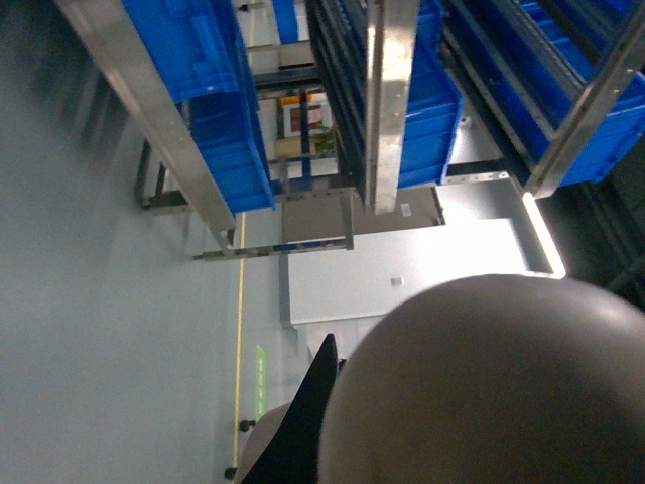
Q1. What's the range from the camera to the surface at column 438, row 97?
1) 67.3 centimetres
2) 258.3 centimetres
3) 165.0 centimetres
4) 105.4 centimetres
A1. 4

Q2. Need depth of the surface at column 508, row 22 from the camera.
1) 40.3 centimetres
2) 132.0 centimetres
3) 73.0 centimetres
A2. 2

Q3. I wonder if the surface at column 317, row 33 is further away from the camera than the surface at column 565, row 84.
1) No
2) Yes
A3. 2

Q4. Quick one: depth of the surface at column 525, row 97?
1) 192.7 centimetres
2) 87.6 centimetres
3) 129.9 centimetres
A4. 3

Q5. nearer the camera? the surface at column 443, row 389 or the surface at column 425, row 95
1) the surface at column 443, row 389
2) the surface at column 425, row 95
A5. 1

